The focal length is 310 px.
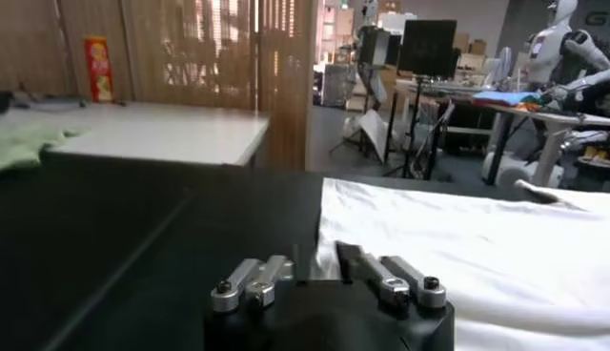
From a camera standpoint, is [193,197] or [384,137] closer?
[193,197]

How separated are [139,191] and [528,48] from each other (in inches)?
121.03

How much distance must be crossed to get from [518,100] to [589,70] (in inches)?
46.36

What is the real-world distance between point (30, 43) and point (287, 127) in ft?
3.34

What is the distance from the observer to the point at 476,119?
369.3cm

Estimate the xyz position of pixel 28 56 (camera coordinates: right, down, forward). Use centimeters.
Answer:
(-103.8, -44.7, 116.0)

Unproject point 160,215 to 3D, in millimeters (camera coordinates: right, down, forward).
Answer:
(-177, 47, 380)

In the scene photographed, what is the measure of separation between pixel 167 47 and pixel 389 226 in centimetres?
113.1

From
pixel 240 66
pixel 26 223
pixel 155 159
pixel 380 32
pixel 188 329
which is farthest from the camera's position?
pixel 380 32

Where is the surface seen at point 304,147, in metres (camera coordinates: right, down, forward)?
(-0.004, -0.092, 0.996)

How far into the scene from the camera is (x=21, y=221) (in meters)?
0.35

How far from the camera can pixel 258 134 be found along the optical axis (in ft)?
2.68

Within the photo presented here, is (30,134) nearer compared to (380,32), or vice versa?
(30,134)

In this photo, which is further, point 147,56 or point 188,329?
point 147,56

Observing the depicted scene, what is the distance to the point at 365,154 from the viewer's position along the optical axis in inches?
137.01

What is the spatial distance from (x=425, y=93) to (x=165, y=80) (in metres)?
1.85

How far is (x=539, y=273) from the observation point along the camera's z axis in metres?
0.30

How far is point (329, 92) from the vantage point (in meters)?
6.34

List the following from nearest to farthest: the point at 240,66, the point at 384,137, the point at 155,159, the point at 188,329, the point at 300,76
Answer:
the point at 188,329 → the point at 155,159 → the point at 300,76 → the point at 240,66 → the point at 384,137

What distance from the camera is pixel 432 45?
78.10 inches

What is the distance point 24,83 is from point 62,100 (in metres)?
0.34

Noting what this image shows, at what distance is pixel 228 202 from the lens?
0.42m

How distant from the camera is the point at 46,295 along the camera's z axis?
0.826 ft
